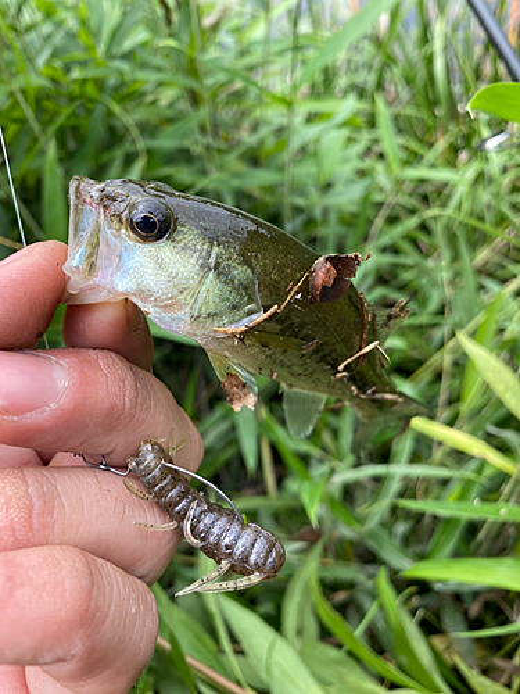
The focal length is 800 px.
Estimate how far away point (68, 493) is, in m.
0.152
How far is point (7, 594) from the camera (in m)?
0.133
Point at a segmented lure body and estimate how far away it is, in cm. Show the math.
Pixel: (208, 523)
Edge pixels: (136, 455), (268, 579)
Span in the image = √((268 − 136)² + (579 − 455)²) = 181 px
Actual span ≈ 3.4 cm
Distance = focal length × actual span ÷ span in the image = 800 × 3.4 ÷ 181 = 15.0 cm
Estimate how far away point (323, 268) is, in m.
0.141
